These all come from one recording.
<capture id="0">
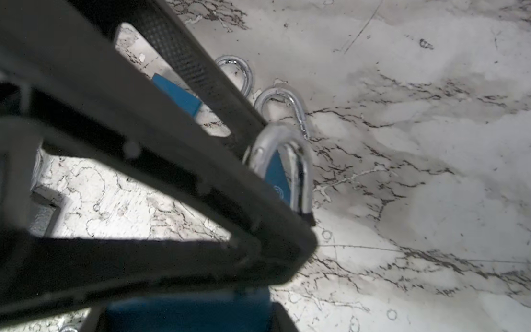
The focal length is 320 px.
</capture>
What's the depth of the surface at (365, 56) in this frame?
~8.7 inches

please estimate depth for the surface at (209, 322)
~3.2 inches

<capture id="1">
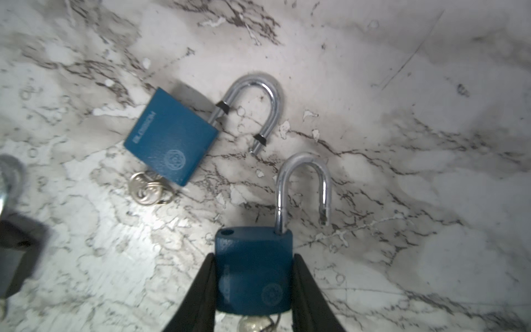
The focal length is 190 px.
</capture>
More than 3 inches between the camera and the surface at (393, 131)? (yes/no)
Yes

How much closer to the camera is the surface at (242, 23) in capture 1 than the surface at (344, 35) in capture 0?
4.5 inches

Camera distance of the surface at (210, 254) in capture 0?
~2.8 inches

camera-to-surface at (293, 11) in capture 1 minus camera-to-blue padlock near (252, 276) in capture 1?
~0.9 inches

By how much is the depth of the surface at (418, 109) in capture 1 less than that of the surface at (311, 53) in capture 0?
4.3 inches

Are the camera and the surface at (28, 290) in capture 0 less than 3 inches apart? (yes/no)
Yes

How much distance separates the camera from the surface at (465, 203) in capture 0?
~8.7 inches

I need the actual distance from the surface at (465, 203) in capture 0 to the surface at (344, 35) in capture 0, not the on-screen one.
~4.6 inches

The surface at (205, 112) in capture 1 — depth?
~4.2 inches

